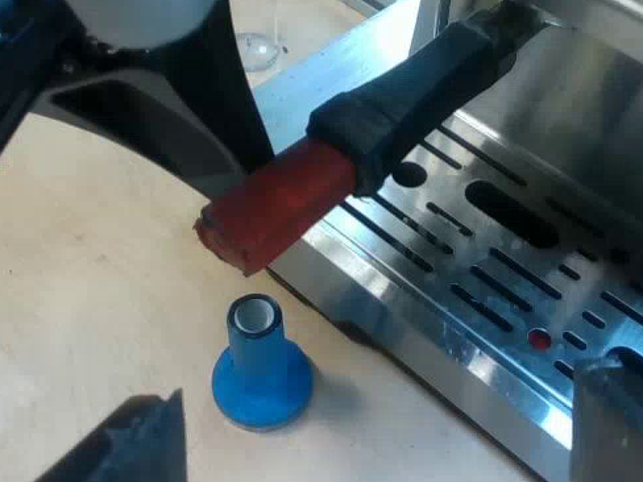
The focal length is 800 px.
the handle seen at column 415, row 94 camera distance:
25.7 centimetres
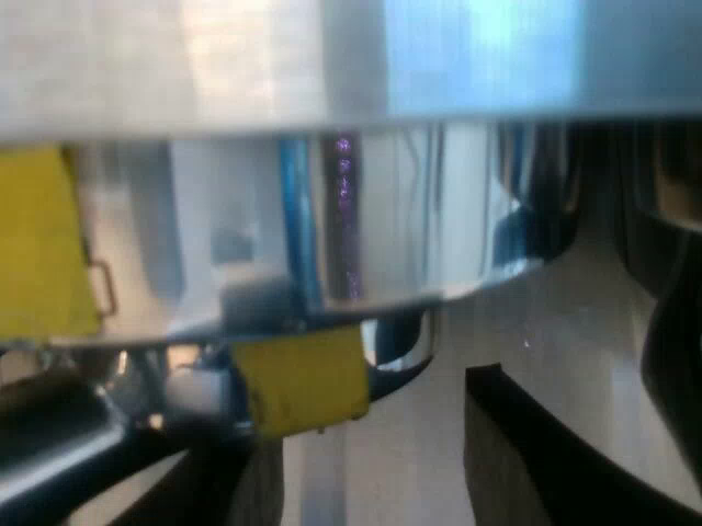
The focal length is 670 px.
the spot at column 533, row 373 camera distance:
16.9 centimetres
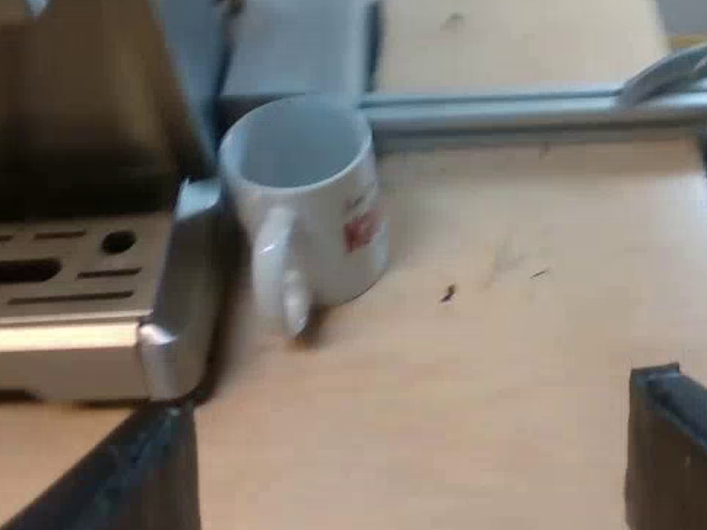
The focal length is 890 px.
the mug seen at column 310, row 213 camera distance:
46.5 centimetres
